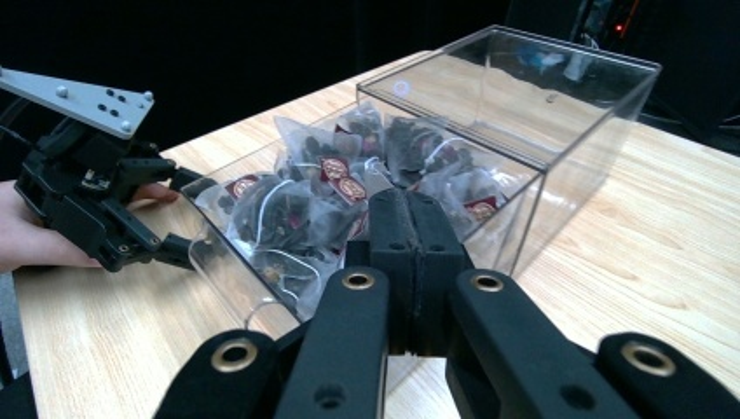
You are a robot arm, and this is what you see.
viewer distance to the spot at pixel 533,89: 39.3 cm.
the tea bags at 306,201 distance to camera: 21.2 cm.
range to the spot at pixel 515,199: 20.7 cm.
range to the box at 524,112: 41.6 cm.
